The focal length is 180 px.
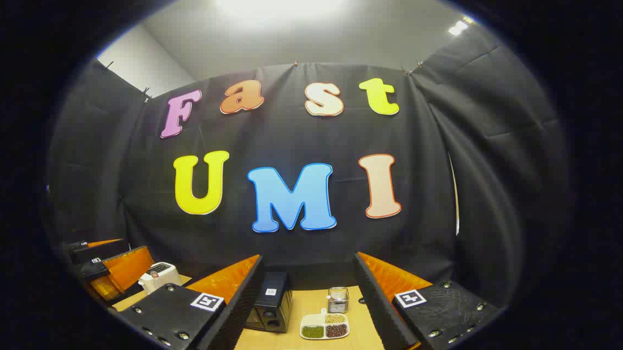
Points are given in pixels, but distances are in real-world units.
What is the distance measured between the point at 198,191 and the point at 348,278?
2.844ft

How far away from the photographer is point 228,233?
2.318 ft

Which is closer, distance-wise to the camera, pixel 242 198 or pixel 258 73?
pixel 242 198

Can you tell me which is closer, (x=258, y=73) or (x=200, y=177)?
(x=200, y=177)

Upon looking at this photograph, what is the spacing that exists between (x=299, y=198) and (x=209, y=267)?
0.614 m

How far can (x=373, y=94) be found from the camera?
0.951 m

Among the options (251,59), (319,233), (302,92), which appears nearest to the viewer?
(319,233)

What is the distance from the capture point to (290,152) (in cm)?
80.8

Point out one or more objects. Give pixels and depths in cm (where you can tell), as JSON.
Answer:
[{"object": "oven", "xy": [271, 308], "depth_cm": 35.1}, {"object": "table", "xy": [358, 349]}, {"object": "small glass holder", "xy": [338, 299]}]

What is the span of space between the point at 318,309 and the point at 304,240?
0.364 meters

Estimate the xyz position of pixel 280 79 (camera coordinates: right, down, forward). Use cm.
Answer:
(-18.5, -67.9, 92.6)

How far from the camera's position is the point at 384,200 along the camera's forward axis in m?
0.776

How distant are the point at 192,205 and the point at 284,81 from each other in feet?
3.105

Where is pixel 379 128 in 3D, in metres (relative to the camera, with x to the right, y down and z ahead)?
(0.368, -0.287, 0.873)

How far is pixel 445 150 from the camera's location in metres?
0.831

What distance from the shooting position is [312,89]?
935mm

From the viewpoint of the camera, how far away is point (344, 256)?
2.339ft

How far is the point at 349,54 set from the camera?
131.8 cm
